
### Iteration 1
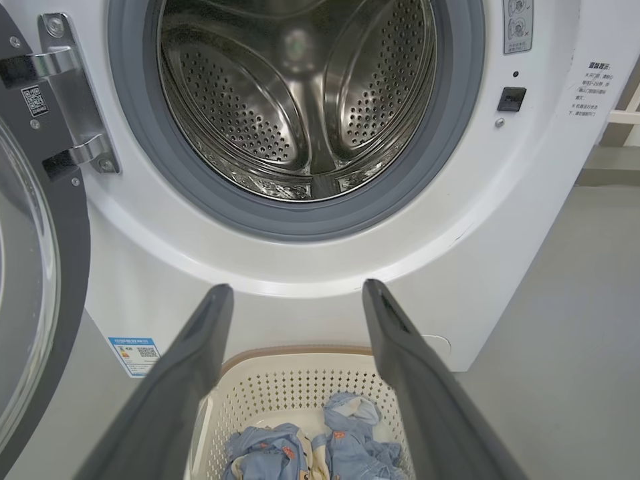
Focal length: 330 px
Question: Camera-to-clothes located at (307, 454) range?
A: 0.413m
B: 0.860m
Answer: A

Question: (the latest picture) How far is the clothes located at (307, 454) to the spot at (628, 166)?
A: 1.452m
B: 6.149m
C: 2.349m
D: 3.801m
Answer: A


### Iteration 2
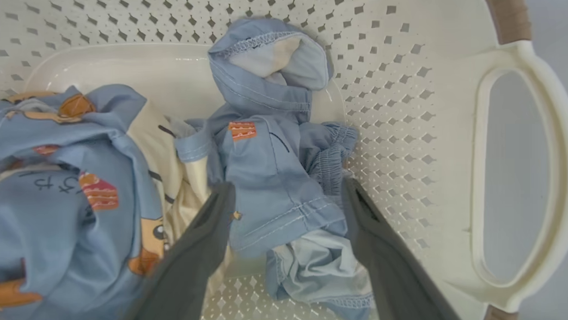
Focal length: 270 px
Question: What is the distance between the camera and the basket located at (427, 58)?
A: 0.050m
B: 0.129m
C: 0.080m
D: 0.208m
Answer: B

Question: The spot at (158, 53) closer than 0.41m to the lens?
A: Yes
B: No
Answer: A

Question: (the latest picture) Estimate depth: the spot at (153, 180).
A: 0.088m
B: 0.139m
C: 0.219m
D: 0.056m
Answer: B


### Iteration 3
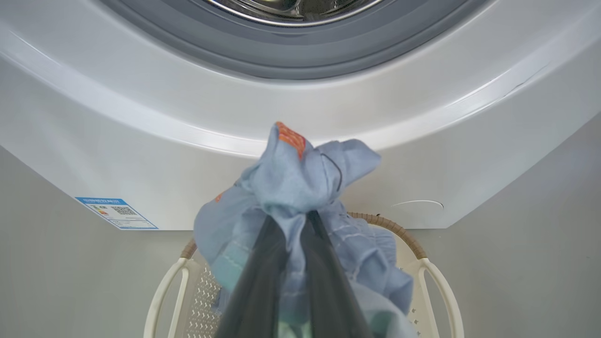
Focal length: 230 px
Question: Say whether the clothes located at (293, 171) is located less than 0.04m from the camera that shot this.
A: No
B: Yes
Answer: A

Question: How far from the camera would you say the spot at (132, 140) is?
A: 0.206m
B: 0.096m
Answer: A

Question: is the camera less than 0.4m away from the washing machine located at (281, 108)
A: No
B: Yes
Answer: B

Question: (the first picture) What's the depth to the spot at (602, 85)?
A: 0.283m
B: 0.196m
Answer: A

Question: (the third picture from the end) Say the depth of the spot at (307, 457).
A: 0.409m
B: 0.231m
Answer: A


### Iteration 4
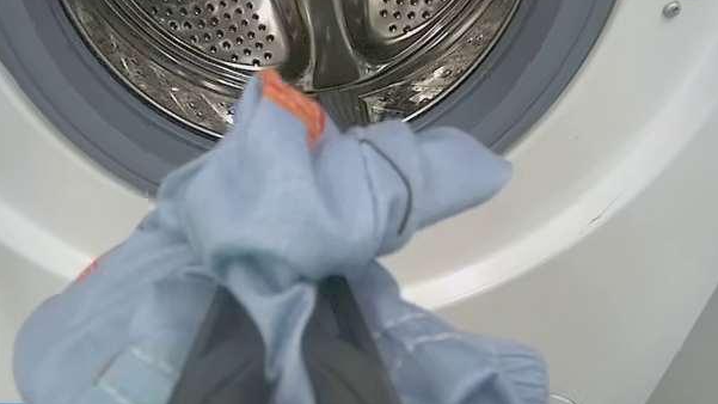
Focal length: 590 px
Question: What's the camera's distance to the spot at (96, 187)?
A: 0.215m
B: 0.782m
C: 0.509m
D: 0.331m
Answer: D

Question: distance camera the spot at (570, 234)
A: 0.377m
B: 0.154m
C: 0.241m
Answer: A

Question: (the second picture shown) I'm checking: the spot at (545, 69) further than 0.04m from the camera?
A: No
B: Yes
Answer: B

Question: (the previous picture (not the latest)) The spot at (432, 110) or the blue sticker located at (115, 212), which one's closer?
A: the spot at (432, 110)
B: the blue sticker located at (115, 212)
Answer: A

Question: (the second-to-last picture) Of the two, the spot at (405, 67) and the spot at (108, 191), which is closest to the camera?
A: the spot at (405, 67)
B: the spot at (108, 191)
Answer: A

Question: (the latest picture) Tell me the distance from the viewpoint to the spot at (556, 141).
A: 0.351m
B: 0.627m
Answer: A

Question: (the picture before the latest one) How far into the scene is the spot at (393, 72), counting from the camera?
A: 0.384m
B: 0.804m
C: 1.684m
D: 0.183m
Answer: D

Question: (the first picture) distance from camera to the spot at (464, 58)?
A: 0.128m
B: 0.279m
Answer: B

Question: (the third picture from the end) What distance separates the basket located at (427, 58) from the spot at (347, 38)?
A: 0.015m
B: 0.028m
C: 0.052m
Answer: C

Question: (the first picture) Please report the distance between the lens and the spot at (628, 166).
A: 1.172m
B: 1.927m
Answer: A

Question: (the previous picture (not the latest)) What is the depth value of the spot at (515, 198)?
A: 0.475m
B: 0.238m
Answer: A

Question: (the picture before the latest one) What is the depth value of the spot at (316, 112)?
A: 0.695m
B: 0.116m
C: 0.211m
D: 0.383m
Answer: C

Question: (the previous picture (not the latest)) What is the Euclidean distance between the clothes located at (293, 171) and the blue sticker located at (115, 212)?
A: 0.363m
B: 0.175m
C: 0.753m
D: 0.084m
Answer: A

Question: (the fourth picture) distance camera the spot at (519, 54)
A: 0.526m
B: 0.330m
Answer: B

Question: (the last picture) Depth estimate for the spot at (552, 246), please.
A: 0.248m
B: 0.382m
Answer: B

